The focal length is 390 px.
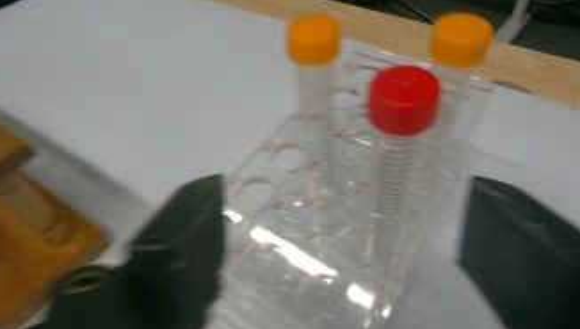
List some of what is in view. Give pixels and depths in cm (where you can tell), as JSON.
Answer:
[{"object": "red-capped tube", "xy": [404, 98], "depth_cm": 10.6}, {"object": "clear plastic rack", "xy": [319, 235]}]

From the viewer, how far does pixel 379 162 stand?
12.7cm

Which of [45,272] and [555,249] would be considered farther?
[45,272]

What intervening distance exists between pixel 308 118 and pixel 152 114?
18.9cm

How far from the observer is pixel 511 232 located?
77 millimetres

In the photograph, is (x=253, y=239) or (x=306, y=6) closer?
(x=253, y=239)

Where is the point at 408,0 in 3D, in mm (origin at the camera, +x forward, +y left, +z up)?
(1711, -524, 722)

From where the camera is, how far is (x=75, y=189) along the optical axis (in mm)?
272

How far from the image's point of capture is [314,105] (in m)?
0.169

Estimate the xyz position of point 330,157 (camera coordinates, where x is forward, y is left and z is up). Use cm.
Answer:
(17.4, -1.8, 0.3)

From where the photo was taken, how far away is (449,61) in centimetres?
14.1

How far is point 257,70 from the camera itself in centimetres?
34.9

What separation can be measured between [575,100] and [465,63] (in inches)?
9.60

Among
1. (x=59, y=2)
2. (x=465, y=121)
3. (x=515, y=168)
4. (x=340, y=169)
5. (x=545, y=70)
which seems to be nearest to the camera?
(x=340, y=169)

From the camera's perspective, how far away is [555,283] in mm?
65

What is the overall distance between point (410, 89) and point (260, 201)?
0.259 feet

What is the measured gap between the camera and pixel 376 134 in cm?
11.7

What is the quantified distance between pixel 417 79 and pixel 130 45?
36.3 cm
